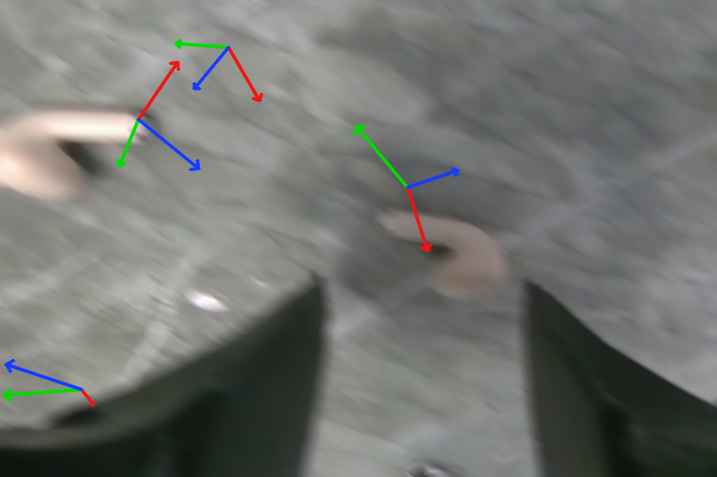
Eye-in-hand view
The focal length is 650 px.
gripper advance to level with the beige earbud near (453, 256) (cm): 1.4
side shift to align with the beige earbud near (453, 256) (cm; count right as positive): 0.7
